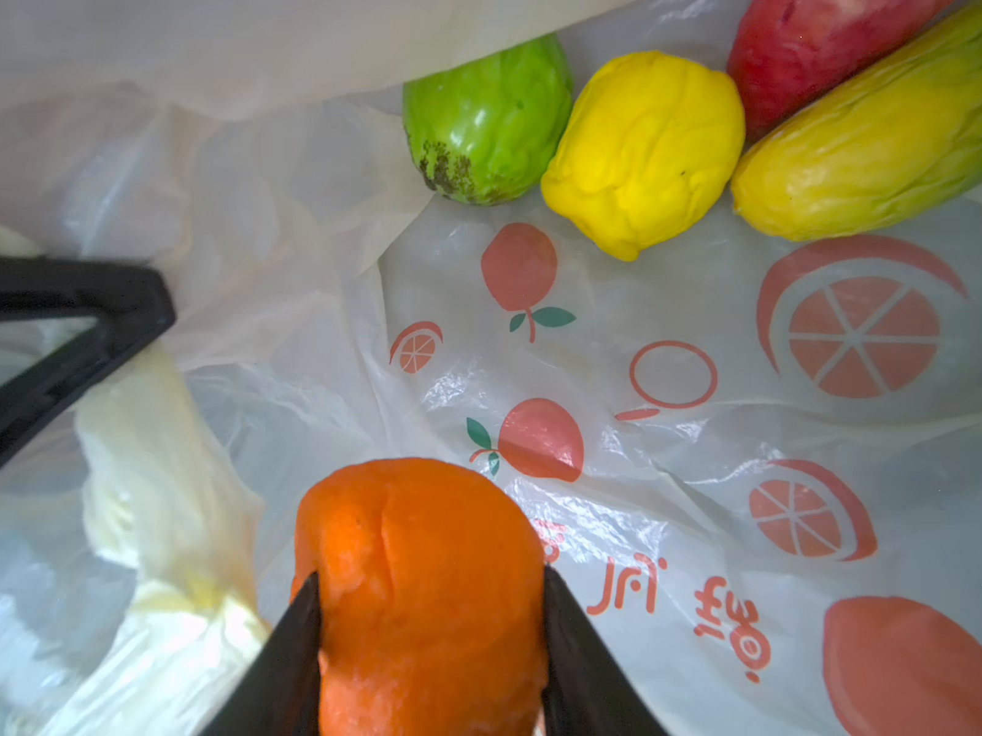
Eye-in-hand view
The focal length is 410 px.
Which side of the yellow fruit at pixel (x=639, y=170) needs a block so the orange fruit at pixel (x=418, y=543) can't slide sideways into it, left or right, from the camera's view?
left
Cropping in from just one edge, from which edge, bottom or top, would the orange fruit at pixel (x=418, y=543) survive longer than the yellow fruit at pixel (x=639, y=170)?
top
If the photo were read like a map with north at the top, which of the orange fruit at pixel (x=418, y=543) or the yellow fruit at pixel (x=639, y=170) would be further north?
the yellow fruit
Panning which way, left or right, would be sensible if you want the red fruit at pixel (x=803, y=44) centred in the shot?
right
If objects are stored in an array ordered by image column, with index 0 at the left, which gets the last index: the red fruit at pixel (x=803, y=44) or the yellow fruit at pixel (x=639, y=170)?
the red fruit
